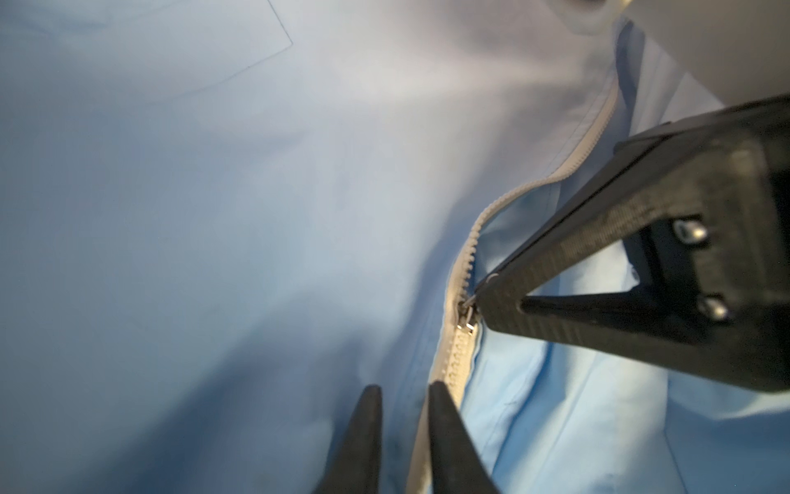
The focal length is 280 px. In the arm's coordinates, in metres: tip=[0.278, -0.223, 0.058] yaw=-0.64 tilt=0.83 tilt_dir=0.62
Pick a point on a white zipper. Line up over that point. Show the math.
White zipper: pixel (459, 354)
Spot straight below the gripper: (381, 393)
Offset right in the picture ≈ 0.025 m
Offset up in the picture ≈ 0.014 m
Picture right, in the arm's axes = (cos(yaw), sin(yaw)) = (cos(-0.64), sin(-0.64)) = (0.802, -0.597)
Picture up, in the arm's axes = (-sin(yaw), cos(yaw)) = (0.597, 0.802)
Move = offset right × picture right + offset up × picture up = 0.025 × (0.802, -0.597) + 0.014 × (0.597, 0.802) = (0.028, -0.004) m
New position = tip + move = (0.278, -0.223) + (0.028, -0.004) = (0.306, -0.227) m
Length of the move = √(0.028² + (-0.004)²) = 0.028 m
Lined up before moving (within 0.02 m)? 0.028 ≥ 0.02, so no
